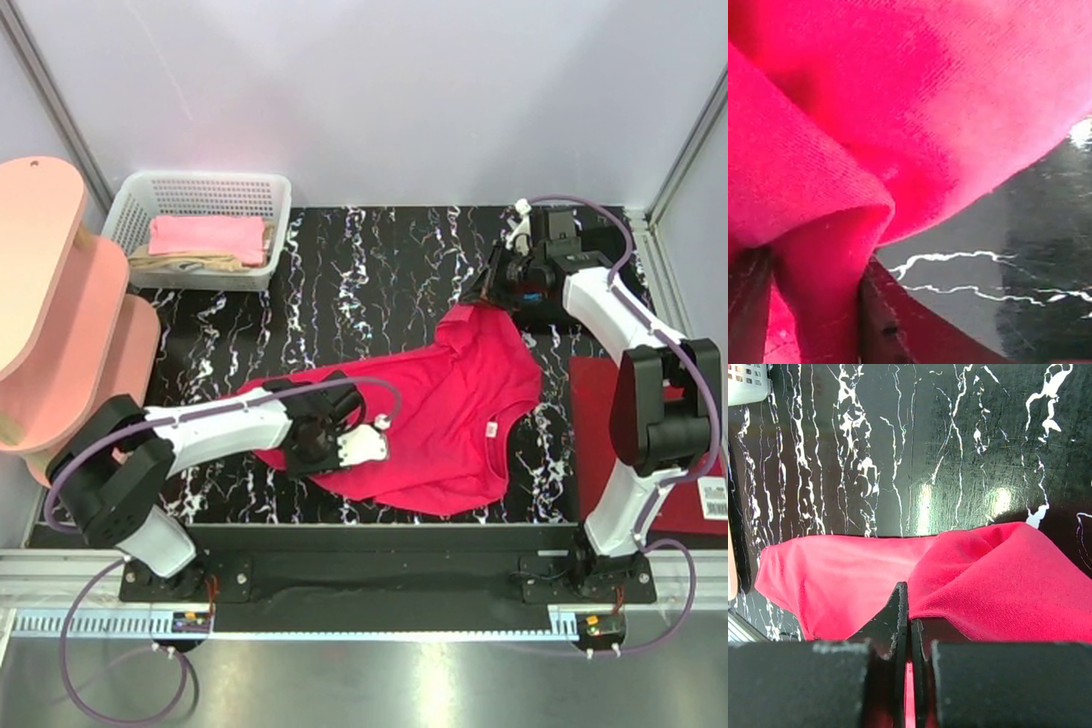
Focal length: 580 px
**Question:** delta depth the spot at [845, 305] vs the spot at [885, 53] in m?
**Answer:** 0.025 meters

**Question:** Please identify which of the spot at [1082, 225] and the red cloth at [783, 7] is nearest the camera.
**Answer:** the red cloth at [783, 7]

**Question:** What is the depth value of the spot at [919, 167] in m?
**Answer:** 0.117 meters

**Question:** So how far away from us is the spot at [878, 274] in this picture in m?
**Answer:** 0.124 meters

**Question:** For the spot at [847, 357] and the spot at [947, 302], which is farther from the camera?
**Answer:** the spot at [947, 302]

**Question:** In the actual world, the spot at [845, 305] is how far from the red cloth at [783, 7] in m?
**Answer:** 0.066 meters

**Question:** What is the distance between the spot at [947, 302] and the spot at [885, 53], measured point to point in m?
**Answer:** 0.084 meters

